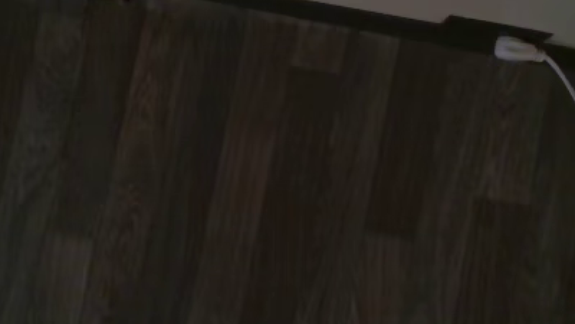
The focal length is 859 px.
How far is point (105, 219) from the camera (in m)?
1.160
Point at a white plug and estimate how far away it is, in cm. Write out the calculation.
Location: (519, 48)
Endpoints: (494, 46), (545, 54)
Span in pixels = sqrt((545 - 494)**2 + (54 - 46)**2) = 52 px
Real span ~ 6.7 cm
Depth = focal length * real span / span in pixels = 859 * 6.7 / 52 = 110.7 cm
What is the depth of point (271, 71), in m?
1.165
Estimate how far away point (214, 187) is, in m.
1.159
